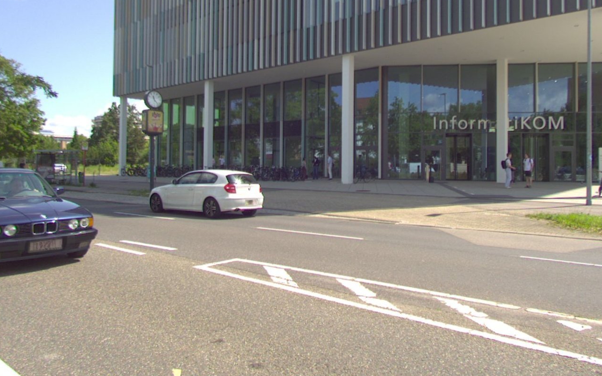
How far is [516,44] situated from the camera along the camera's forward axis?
86.2ft

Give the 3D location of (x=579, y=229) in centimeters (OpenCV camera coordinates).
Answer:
(670, 97, 1139)

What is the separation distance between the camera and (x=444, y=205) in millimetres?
17195

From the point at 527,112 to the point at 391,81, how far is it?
35.0 ft

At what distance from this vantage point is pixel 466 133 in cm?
3172

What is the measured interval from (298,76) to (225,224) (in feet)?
83.8

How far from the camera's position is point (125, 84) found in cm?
4701

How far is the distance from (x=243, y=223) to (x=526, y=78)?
3166cm

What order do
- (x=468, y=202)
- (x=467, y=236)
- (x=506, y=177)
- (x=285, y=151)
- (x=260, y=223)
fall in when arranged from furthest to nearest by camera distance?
(x=285, y=151) → (x=506, y=177) → (x=468, y=202) → (x=260, y=223) → (x=467, y=236)

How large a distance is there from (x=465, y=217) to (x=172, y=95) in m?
37.2

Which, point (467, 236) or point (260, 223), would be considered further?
point (260, 223)

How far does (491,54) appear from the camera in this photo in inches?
1131

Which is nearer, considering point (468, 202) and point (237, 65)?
point (468, 202)

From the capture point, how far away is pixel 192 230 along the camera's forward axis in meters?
11.1

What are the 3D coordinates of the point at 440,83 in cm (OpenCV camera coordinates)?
(1165, -843, 3857)

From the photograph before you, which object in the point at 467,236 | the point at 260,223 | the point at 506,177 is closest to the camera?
the point at 467,236

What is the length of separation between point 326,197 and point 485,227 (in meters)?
10.1

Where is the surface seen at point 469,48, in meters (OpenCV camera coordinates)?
(9.93, -7.97, 27.16)

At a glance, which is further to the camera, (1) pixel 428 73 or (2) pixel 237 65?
(2) pixel 237 65

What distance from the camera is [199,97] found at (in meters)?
46.8

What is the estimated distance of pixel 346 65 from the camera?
29395 mm

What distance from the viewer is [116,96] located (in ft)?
158

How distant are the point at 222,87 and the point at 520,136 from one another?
79.4 ft
